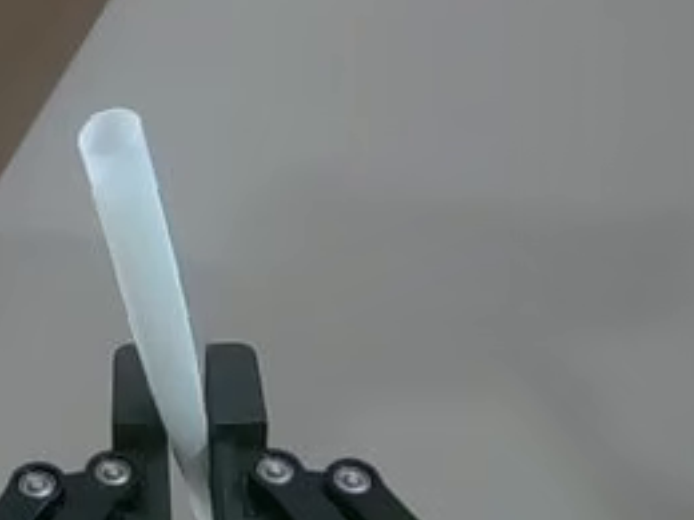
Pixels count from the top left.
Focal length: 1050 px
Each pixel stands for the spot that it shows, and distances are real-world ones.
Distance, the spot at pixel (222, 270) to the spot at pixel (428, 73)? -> 18.1 cm
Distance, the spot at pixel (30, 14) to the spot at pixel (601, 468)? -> 43.0 cm
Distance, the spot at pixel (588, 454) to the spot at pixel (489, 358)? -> 7.6 cm
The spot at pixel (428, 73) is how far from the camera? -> 65.5 cm
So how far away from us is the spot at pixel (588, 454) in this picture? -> 65.8 cm
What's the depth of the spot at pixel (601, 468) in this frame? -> 65.7 cm
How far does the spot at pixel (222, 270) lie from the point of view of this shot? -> 69.0 cm
